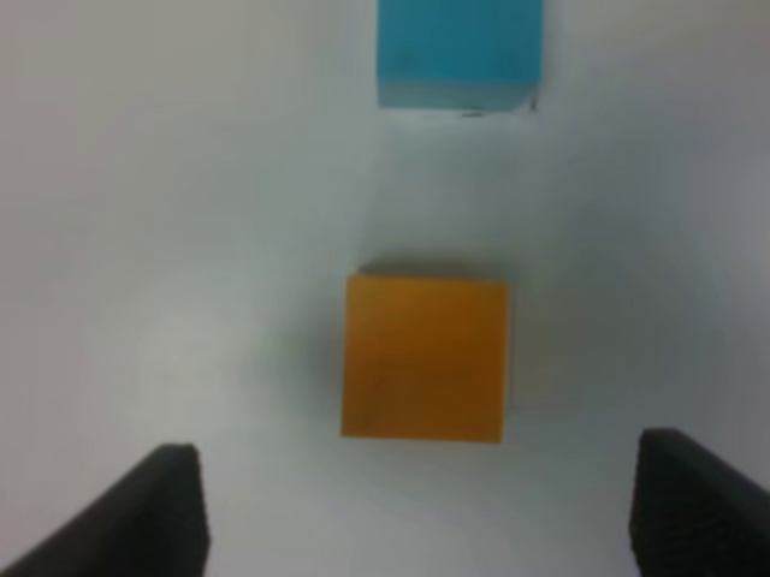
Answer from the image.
Suppose you tipped the photo onto its side so its top edge faced right. Which of the blue cube @ column 466, row 54 or the smooth orange cube @ column 426, row 339 would sit nearer the right edge? Answer: the blue cube
After rotating the image 180 degrees, would the blue cube @ column 466, row 54 be shown lower than the smooth orange cube @ column 426, row 339? Answer: yes
